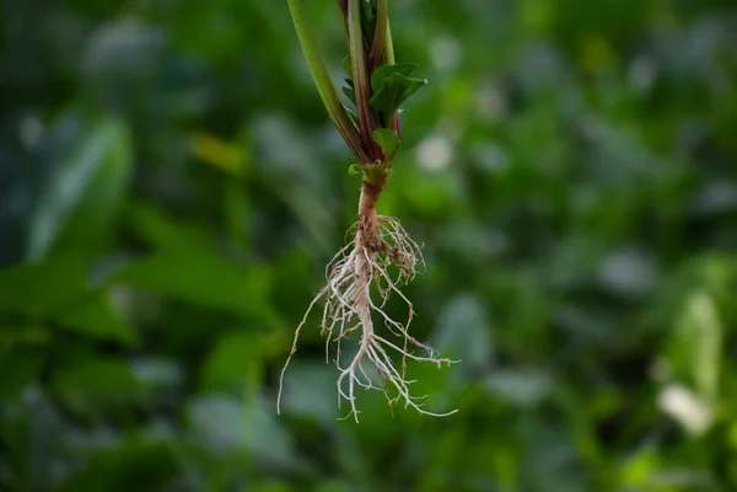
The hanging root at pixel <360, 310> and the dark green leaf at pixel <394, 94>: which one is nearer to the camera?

dark green leaf

